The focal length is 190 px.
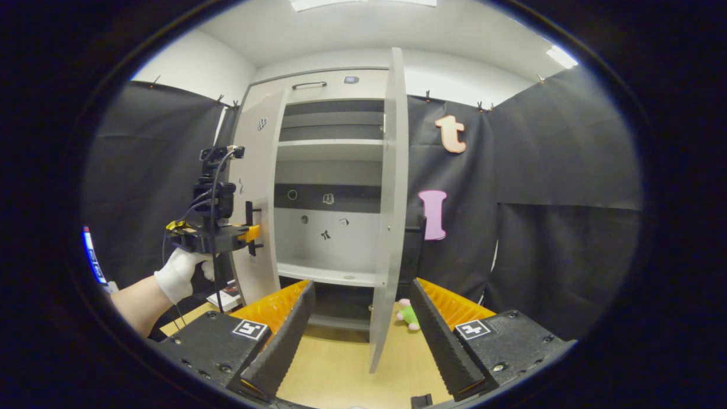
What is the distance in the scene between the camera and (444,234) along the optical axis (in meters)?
1.000

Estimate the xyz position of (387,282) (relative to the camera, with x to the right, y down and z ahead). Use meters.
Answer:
(0.032, 0.113, 0.220)

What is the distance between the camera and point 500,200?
931 mm

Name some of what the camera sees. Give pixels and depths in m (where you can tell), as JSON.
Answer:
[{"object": "wooden floor", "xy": [336, 370]}, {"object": "grey shoe cabinet", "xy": [330, 88], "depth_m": 0.464}]

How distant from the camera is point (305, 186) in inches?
31.38

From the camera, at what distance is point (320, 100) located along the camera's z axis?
1.547ft

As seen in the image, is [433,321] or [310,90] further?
[310,90]

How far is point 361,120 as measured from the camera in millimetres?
658

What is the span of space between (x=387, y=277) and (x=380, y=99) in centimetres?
50.3

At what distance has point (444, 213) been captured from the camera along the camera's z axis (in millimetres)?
997

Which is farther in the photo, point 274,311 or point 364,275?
point 364,275

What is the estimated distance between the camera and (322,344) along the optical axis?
0.546m

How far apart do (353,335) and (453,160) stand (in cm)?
114.5

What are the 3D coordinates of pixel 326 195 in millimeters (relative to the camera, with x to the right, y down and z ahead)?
(-157, -45, 795)

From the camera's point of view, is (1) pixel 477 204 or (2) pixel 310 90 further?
(1) pixel 477 204

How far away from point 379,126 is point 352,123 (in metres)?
0.113

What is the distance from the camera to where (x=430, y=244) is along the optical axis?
3.340 ft

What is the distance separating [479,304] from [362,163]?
1.335 metres
